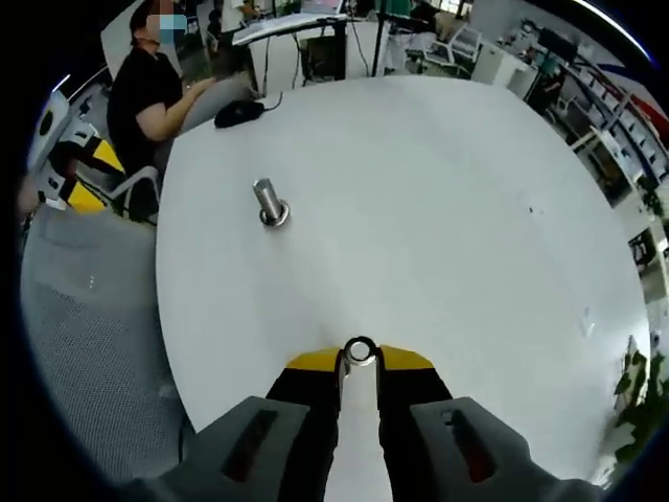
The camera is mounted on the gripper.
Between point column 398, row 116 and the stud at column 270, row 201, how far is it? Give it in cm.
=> 31.2
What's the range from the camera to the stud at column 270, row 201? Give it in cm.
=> 21.8
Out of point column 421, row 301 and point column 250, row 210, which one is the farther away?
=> point column 250, row 210
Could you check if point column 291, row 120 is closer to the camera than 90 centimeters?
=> Yes
